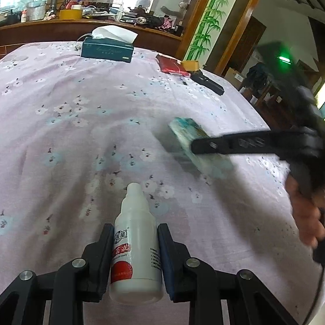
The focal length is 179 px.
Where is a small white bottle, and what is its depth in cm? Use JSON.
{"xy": [135, 250], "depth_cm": 9.2}
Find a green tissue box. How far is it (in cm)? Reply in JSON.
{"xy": [107, 49], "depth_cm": 38.6}
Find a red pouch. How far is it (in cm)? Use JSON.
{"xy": [170, 64], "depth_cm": 46.7}
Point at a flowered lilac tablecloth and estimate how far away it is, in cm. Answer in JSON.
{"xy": [67, 134], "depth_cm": 21.9}
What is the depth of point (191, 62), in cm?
48.9
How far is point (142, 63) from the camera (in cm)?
45.4
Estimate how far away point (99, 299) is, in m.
0.07
